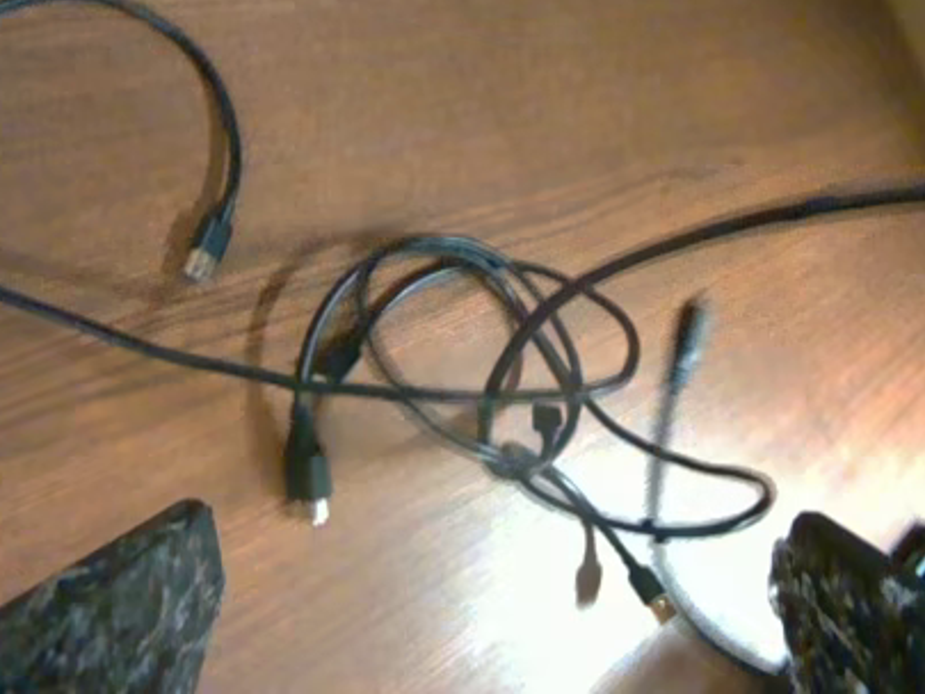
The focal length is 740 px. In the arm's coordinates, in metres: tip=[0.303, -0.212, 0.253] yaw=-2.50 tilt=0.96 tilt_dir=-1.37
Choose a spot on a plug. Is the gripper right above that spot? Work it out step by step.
Plug: at (211, 236)
Where the gripper would land: (178, 569)
Gap right in the picture: about -0.010 m, after correcting for the viewing angle (in raw pixels, the point is right of the landing spot)
Gap up in the picture: about 0.145 m
Picture right, in the arm's axes = (cos(yaw), sin(yaw)) = (cos(-2.50), sin(-2.50)) = (-0.801, -0.598)
Picture up, in the arm's axes = (-sin(yaw), cos(yaw)) = (0.598, -0.801)
Move = gap right * picture right + gap up * picture up = -0.010 * (-0.801, -0.598) + 0.145 * (0.598, -0.801) = (0.095, -0.110) m
New position = tip + move = (0.303, -0.212) + (0.095, -0.110) = (0.398, -0.322) m
Distance to move = sqrt(0.095^2 + (-0.110)^2) = 0.145 m
Lined up (within 0.02 m)? 0.145 >= 0.02, so no
